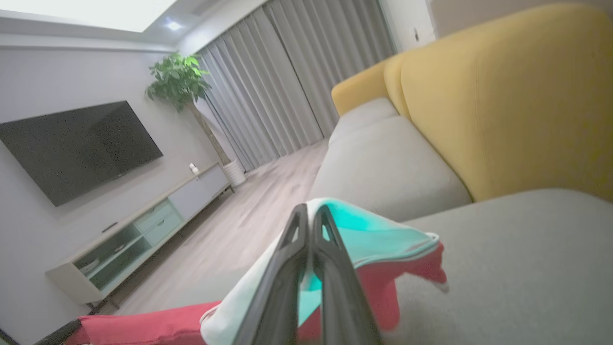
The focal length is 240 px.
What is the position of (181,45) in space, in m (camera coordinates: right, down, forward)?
(-2.039, -2.065, 4.021)

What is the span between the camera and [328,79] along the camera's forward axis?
3.79m

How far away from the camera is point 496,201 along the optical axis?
1.650ft

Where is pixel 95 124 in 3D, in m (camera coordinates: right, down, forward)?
(-2.149, -0.492, 2.427)

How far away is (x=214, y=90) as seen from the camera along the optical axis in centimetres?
417.4

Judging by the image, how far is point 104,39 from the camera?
9.524 ft

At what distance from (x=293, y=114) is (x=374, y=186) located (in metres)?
3.44

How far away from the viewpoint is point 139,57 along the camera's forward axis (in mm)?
3319

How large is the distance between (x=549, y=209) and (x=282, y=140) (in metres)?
4.02

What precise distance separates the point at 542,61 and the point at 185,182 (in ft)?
9.77

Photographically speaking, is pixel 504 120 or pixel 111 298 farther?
pixel 111 298

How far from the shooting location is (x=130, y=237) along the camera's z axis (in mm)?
2084

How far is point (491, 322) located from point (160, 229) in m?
2.65

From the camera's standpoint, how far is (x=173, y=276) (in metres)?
1.86

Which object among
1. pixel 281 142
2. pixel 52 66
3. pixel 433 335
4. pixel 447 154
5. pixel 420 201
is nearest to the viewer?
pixel 433 335

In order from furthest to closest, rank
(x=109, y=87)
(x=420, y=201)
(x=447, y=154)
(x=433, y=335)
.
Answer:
(x=109, y=87)
(x=447, y=154)
(x=420, y=201)
(x=433, y=335)

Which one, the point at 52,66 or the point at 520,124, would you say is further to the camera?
the point at 52,66

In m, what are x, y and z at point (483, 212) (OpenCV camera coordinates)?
(0.367, 0.082, 0.482)

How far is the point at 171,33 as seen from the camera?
373.3cm

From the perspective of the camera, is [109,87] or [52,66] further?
[109,87]

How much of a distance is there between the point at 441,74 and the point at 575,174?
0.41 meters

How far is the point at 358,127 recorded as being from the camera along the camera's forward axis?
1.83 meters

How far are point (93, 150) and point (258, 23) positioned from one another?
2768 millimetres
